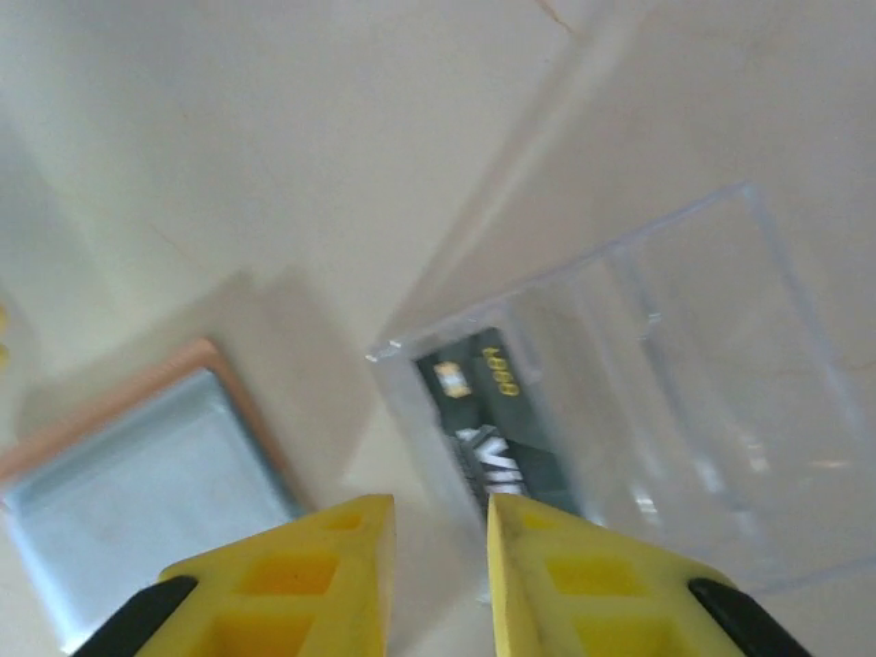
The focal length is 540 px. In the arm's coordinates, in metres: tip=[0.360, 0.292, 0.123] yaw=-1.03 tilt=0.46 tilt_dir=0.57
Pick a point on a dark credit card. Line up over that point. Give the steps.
Dark credit card: at (493, 424)
Going straight down, the gripper lands at: (444, 430)
Offset right in the image: about 0.014 m
Offset up in the image: about 0.004 m
Image right, in the arm's axes = (cos(yaw), sin(yaw)) = (cos(-1.03), sin(-1.03)) = (0.515, -0.857)
Image up, in the arm's axes = (-sin(yaw), cos(yaw)) = (0.857, 0.515)
Move = offset right * image right + offset up * image up = 0.014 * (0.515, -0.857) + 0.004 * (0.857, 0.515) = (0.011, -0.010) m
New position = tip + move = (0.360, 0.292) + (0.011, -0.010) = (0.371, 0.282) m
Distance to move = sqrt(0.011^2 + (-0.010)^2) = 0.015 m
Lined up to begin with (within 0.02 m)? 0.015 < 0.02, so yes
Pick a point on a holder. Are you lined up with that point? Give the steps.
Holder: at (123, 466)
Going straight down, the gripper lands at: (444, 430)
Offset right in the image: about -0.116 m
Offset up in the image: about -0.017 m
Image right, in the arm's axes = (cos(yaw), sin(yaw)) = (cos(-1.03), sin(-1.03)) = (0.515, -0.857)
Image up, in the arm's axes = (-sin(yaw), cos(yaw)) = (0.857, 0.515)
Move = offset right * image right + offset up * image up = -0.116 * (0.515, -0.857) + (-0.017) * (0.857, 0.515) = (-0.074, 0.091) m
New position = tip + move = (0.360, 0.292) + (-0.074, 0.091) = (0.286, 0.383) m
Distance to move = sqrt((-0.074)^2 + 0.091^2) = 0.117 m
Lined up (within 0.02 m)? 0.117 >= 0.02, so no
